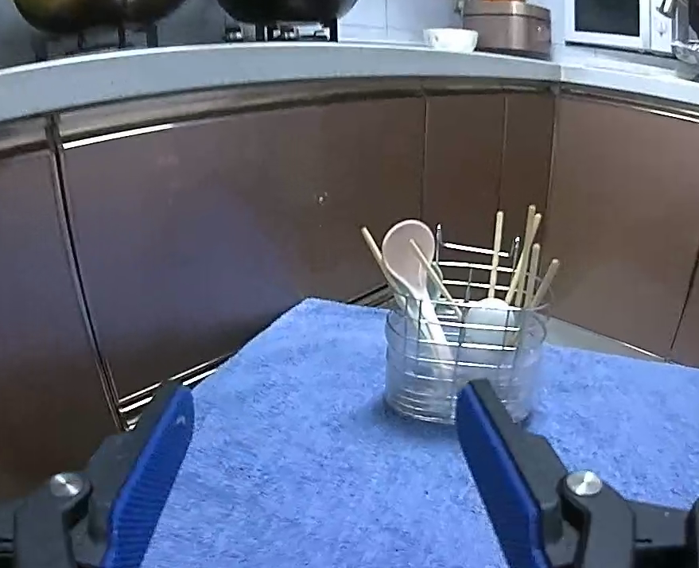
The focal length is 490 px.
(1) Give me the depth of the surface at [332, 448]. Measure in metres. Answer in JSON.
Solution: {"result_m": 0.423}
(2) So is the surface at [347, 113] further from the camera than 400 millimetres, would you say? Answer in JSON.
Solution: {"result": true}
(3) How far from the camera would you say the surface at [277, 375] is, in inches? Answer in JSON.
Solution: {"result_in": 20.5}
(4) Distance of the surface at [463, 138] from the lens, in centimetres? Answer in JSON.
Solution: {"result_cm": 85.6}
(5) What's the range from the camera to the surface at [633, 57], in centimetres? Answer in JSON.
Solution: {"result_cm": 134.4}
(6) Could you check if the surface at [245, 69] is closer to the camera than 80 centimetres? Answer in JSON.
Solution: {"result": true}
